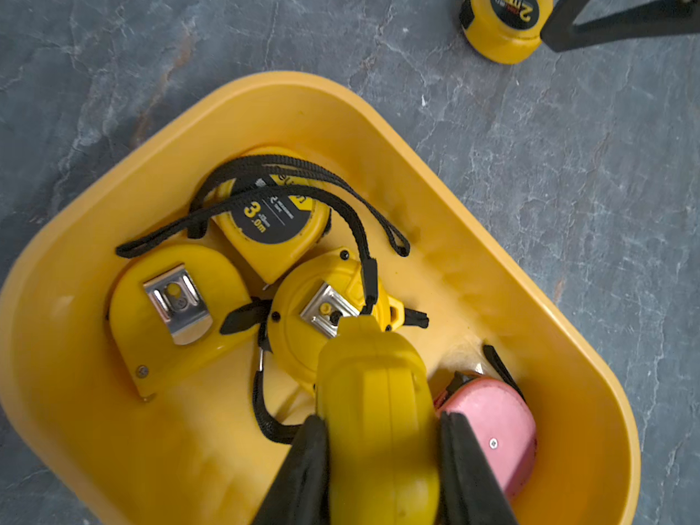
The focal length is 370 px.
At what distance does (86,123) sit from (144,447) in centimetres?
15.5

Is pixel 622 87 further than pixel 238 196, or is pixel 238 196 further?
pixel 622 87

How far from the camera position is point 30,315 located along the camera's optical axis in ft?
0.453

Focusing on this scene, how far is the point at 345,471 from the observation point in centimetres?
8.0

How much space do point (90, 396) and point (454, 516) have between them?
5.70 inches

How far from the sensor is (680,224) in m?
0.249

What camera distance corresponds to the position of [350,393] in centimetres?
8.4

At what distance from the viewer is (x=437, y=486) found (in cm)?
8.1

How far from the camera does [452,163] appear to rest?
22.8 centimetres

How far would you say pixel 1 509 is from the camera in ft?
0.612

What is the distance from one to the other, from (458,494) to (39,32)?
0.276 meters

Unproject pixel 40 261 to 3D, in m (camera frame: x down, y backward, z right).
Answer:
(-0.001, -0.135, -0.104)

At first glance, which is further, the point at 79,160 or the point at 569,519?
the point at 79,160

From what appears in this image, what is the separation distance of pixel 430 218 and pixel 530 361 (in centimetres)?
9.8

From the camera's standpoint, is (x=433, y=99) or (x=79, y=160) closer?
(x=79, y=160)

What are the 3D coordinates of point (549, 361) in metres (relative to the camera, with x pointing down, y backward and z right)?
(0.047, -0.187, 0.103)

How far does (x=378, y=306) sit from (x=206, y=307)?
8.0 centimetres

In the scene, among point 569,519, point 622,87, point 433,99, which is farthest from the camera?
point 622,87

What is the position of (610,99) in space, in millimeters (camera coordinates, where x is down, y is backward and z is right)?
(-112, -249, 192)

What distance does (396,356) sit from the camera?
0.291 ft

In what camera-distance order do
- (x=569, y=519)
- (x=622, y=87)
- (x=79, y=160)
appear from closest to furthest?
(x=569, y=519), (x=79, y=160), (x=622, y=87)

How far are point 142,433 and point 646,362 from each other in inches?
11.44

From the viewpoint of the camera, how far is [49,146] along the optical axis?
200mm
